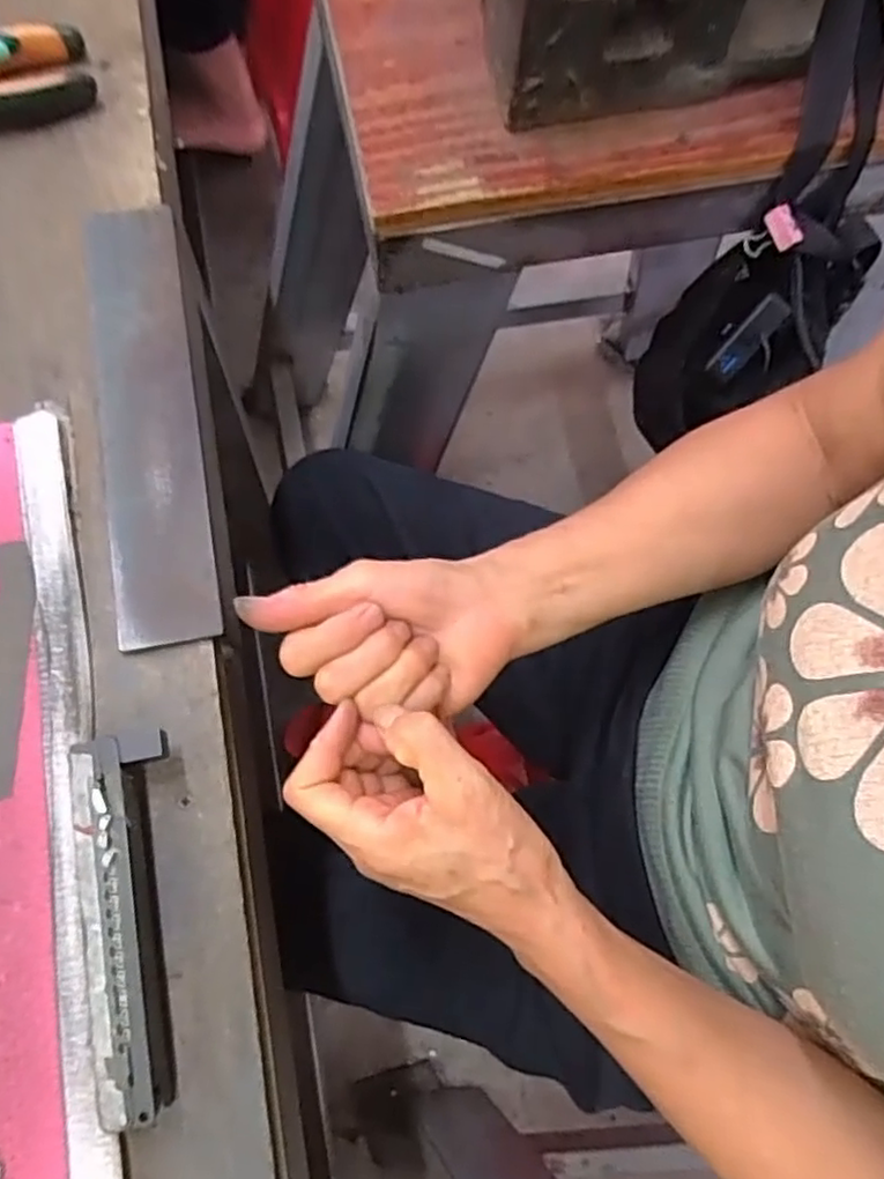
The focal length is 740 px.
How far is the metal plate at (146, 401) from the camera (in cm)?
38.2
